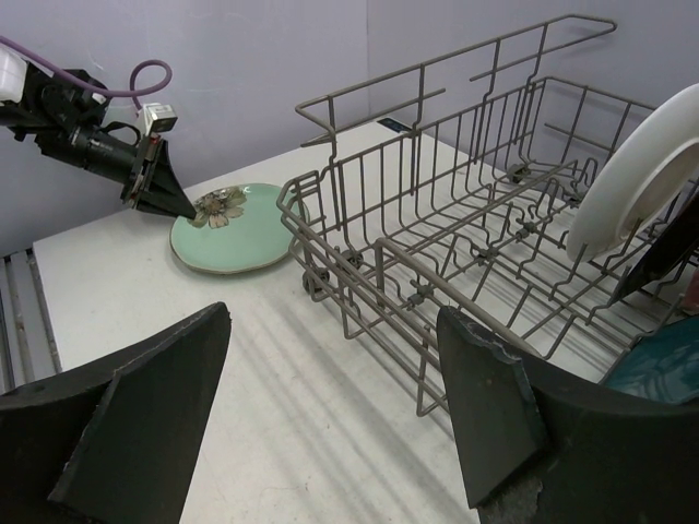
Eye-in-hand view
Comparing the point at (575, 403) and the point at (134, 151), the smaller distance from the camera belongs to the point at (575, 403).
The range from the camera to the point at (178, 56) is six hundred seventy millimetres.
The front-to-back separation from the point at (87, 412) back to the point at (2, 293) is five hundred fourteen millimetres.
